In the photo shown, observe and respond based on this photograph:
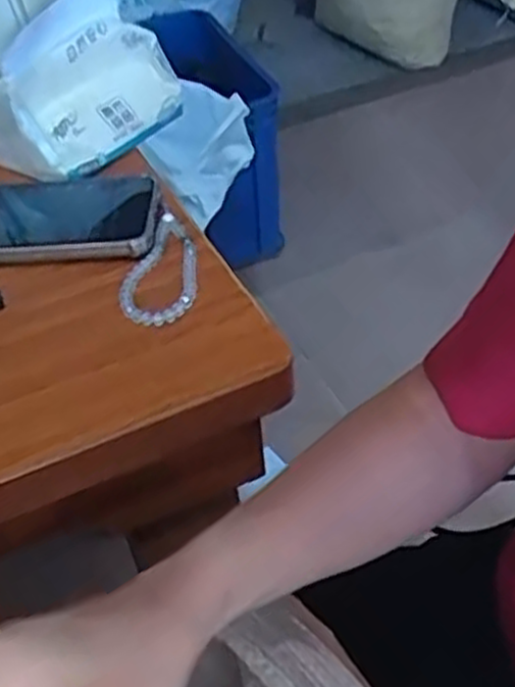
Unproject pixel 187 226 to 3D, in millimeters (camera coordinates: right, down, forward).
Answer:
(-48, -78, 561)

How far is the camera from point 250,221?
1.407m

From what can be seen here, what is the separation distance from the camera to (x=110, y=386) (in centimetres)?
45.7

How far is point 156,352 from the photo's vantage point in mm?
476

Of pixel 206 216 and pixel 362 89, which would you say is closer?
pixel 206 216

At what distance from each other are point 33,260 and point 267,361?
0.612 feet

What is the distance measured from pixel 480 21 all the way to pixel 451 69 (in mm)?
147

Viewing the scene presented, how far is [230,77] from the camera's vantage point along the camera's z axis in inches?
61.48

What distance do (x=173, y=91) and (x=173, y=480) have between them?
0.324 m

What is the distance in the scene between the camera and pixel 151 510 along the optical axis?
515mm

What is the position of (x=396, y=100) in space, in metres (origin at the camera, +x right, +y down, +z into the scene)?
(0.291, -0.504, 1.790)

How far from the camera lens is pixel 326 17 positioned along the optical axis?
1969 millimetres

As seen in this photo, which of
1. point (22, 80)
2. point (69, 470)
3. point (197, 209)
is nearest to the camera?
point (69, 470)

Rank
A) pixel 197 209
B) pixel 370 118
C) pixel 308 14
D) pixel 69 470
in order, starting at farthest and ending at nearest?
1. pixel 308 14
2. pixel 370 118
3. pixel 197 209
4. pixel 69 470

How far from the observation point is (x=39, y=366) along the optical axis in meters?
0.476

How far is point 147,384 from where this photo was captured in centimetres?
45.5

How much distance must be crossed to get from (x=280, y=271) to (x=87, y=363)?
0.989 m

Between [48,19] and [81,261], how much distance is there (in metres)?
0.177

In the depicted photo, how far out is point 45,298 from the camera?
52.6cm

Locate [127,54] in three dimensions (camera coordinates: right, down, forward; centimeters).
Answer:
(-9.8, -21.3, 63.5)

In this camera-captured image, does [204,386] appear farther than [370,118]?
No

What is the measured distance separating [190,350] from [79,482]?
0.101 meters
